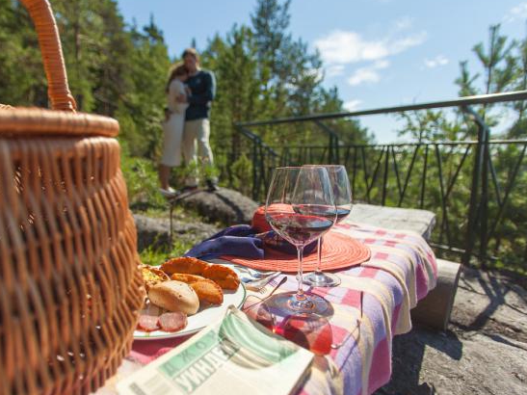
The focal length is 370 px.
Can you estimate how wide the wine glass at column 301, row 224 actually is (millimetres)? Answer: 100 mm wide.
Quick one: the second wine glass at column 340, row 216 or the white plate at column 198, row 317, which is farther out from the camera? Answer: It would be the second wine glass.
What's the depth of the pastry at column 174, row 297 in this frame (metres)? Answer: The pastry at column 174, row 297 sits about 0.511 m away.
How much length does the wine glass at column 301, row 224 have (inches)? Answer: Probably 9.4 in.
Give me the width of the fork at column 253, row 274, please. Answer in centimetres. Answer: It measures about 2.3 cm.
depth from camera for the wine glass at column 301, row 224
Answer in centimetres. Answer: The depth is 56.6 cm.
